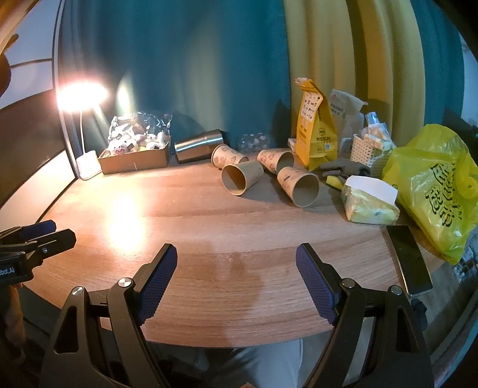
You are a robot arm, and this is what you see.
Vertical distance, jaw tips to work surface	0.133 m
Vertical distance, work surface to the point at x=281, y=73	0.279 m
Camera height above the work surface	0.237 m
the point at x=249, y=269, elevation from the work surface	0.000 m
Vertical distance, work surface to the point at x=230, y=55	0.340 m
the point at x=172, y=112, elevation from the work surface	0.150 m
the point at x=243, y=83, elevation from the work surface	0.239 m
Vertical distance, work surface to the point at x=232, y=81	0.246 m
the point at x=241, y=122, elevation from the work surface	0.100 m
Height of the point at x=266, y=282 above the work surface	0.000 m
